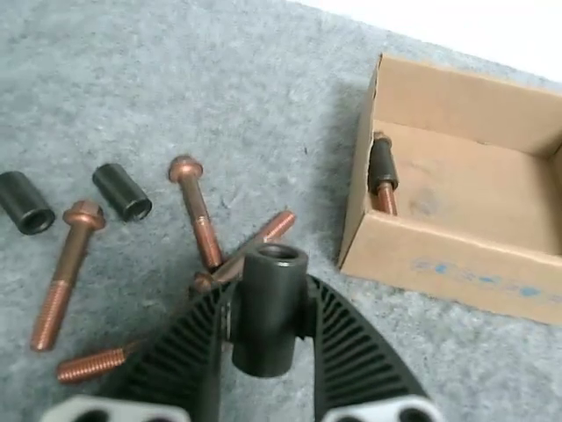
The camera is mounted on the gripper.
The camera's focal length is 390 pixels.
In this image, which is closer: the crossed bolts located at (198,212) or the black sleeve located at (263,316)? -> black sleeve
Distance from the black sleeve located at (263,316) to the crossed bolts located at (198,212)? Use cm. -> 11.6
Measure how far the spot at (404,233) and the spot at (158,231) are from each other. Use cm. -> 12.8
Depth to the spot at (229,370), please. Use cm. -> 17.6
